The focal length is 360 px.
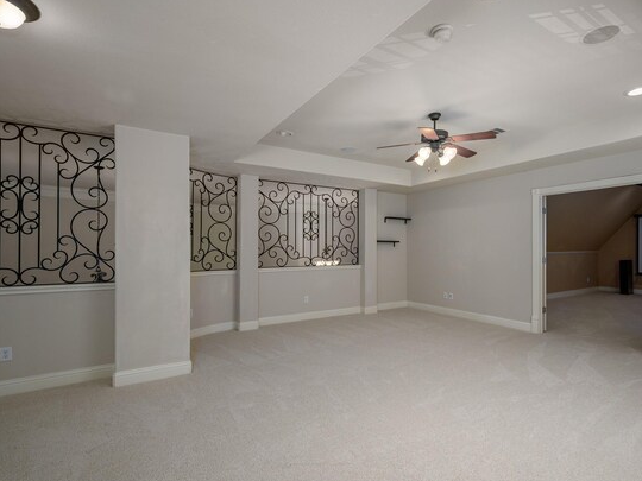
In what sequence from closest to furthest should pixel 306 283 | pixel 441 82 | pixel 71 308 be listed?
pixel 441 82 → pixel 71 308 → pixel 306 283

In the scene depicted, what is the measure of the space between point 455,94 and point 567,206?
5.38 metres

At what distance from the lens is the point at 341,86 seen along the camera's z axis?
3.04 metres

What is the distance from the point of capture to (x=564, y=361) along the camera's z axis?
148 inches

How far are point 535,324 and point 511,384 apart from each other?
88.2 inches

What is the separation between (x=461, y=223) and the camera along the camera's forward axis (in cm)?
605

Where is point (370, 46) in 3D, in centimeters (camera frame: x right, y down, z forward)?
(28, -109, 198)

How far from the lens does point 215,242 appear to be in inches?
401

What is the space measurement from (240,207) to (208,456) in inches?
147

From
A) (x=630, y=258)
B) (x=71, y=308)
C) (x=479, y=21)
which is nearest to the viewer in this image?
(x=479, y=21)

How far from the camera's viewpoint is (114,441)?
8.04ft

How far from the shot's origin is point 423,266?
6.79 meters

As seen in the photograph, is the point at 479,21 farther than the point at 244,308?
No

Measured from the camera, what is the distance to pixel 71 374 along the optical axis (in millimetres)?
3542

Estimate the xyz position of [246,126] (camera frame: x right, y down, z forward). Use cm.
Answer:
(-69, -107, 337)

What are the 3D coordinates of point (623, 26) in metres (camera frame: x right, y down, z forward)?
(1.94, -1.37, 2.18)

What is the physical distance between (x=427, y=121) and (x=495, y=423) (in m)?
2.93

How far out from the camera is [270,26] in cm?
185

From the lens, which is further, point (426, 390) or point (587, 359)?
point (587, 359)

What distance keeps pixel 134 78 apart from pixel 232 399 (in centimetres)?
256

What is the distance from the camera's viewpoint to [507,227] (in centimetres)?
538

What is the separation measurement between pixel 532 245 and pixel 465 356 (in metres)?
2.18

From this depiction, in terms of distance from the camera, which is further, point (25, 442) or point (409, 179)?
point (409, 179)
